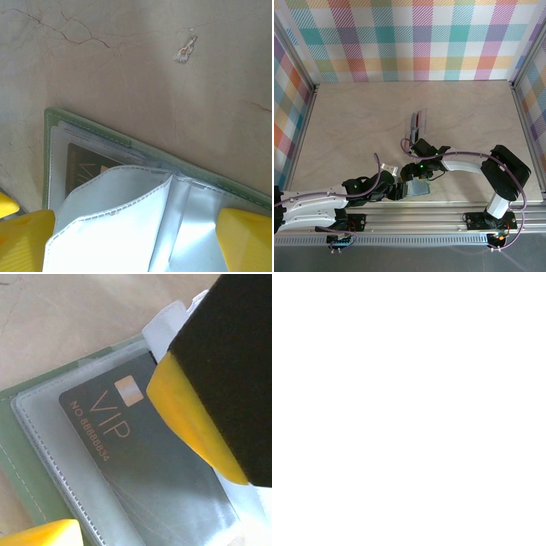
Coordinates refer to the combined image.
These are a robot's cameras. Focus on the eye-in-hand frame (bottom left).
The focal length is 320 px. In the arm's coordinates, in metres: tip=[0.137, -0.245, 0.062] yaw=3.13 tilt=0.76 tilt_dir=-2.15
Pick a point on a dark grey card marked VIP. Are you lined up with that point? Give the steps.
Dark grey card marked VIP: at (144, 480)
Going straight down, the gripper lands at: (138, 518)
Gap right in the picture ≈ 0.002 m
Gap up in the picture ≈ 0.015 m
Picture right, in the arm's axes = (cos(yaw), sin(yaw)) = (cos(3.13), sin(3.13)) = (-1.000, 0.012)
Picture up, in the arm's axes = (-sin(yaw), cos(yaw)) = (-0.012, -1.000)
Move = gap right * picture right + gap up * picture up = 0.002 * (-1.000, 0.012) + 0.015 * (-0.012, -1.000) = (-0.002, -0.015) m
New position = tip + move = (0.137, -0.245) + (-0.002, -0.015) = (0.135, -0.260) m
Distance to move = sqrt((-0.002)^2 + (-0.015)^2) = 0.015 m
Lined up (within 0.02 m)? 0.015 < 0.02, so yes
